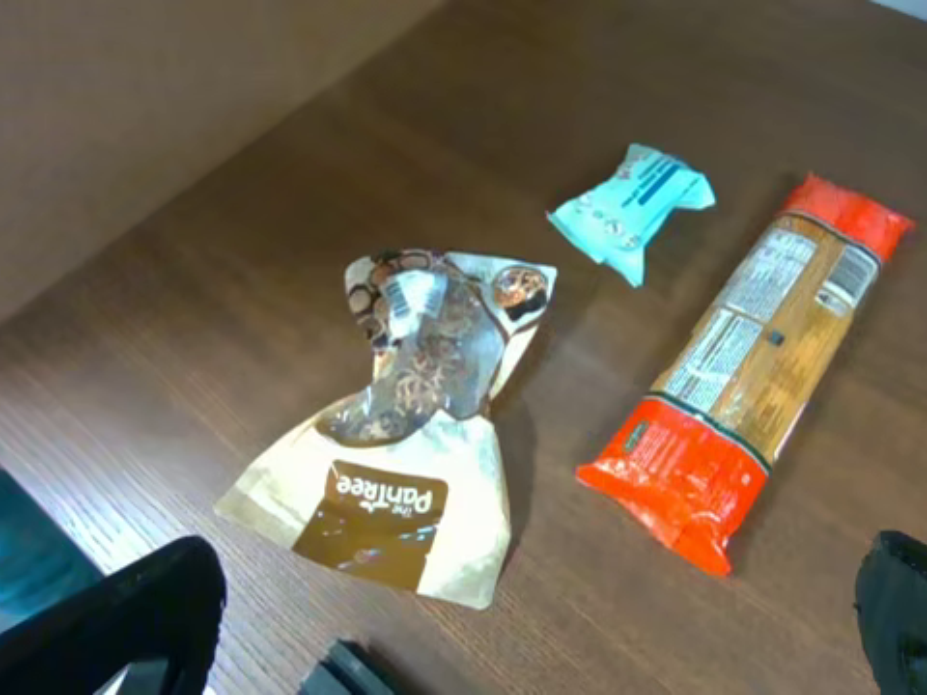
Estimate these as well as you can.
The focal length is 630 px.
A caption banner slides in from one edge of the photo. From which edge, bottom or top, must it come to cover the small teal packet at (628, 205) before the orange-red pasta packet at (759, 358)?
Top

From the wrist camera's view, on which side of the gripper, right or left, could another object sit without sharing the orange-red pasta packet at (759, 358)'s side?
Left

